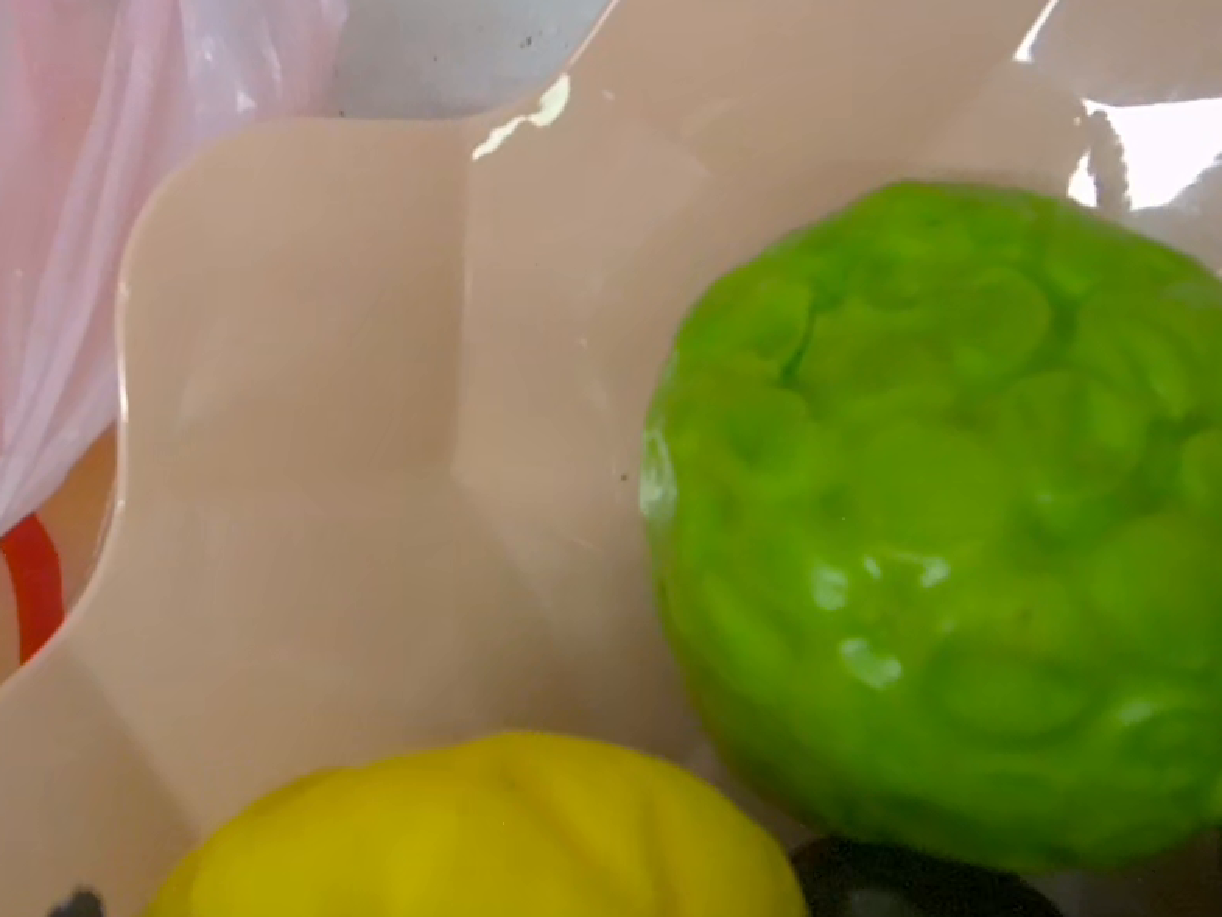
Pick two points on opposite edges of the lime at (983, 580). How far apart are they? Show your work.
Physical size ≈ 6.2 cm
Edge pixels: (927, 851), (1062, 201)
Size in the image = √((1062 − 927)² + (851 − 201)²) = 664 px
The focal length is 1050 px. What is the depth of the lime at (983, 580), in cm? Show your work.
Depth = focal length × physical size ÷ size in the image = 1050 × 6.2 ÷ 664 = 9.8 cm
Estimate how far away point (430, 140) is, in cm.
15.2
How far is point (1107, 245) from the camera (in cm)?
10.5
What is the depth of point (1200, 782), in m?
0.089
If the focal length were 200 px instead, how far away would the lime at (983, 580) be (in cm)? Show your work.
Depth = focal length × physical size ÷ size in the image = 200 × 6.2 ÷ 664 = 1.9 cm
